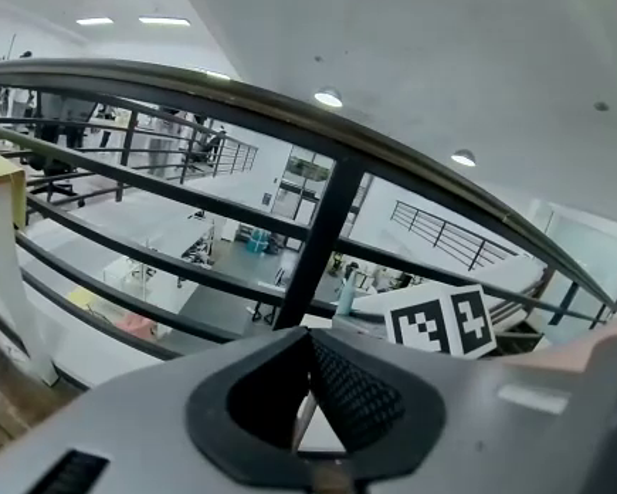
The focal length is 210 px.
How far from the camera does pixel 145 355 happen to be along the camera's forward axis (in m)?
0.569

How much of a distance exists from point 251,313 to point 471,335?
5411 mm

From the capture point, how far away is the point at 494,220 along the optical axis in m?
0.452

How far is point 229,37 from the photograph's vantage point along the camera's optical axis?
1.937 m

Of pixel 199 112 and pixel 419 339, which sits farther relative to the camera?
pixel 199 112

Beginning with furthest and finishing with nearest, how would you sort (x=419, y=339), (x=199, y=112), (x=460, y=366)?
(x=199, y=112), (x=419, y=339), (x=460, y=366)

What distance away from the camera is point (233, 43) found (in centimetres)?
209.4

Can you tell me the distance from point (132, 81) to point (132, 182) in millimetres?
211

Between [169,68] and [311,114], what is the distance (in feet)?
0.951

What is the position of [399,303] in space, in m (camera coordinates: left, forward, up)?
(-0.089, 0.201, -0.056)

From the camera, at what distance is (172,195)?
0.385m

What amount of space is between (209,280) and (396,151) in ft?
1.599

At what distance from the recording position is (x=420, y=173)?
0.386 m

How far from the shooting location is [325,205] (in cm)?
41.5

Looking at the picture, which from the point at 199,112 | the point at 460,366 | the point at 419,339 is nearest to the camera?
the point at 460,366

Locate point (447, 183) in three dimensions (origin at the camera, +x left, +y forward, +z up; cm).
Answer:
(-29.6, 39.7, 12.8)

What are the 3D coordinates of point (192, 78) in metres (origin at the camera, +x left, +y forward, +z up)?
(0.212, 0.287, 0.301)

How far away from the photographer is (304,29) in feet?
7.452

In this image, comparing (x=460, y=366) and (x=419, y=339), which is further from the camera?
(x=419, y=339)

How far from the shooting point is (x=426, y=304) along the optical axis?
180 millimetres

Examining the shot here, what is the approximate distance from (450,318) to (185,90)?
50.6 cm

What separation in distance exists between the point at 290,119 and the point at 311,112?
4.0cm
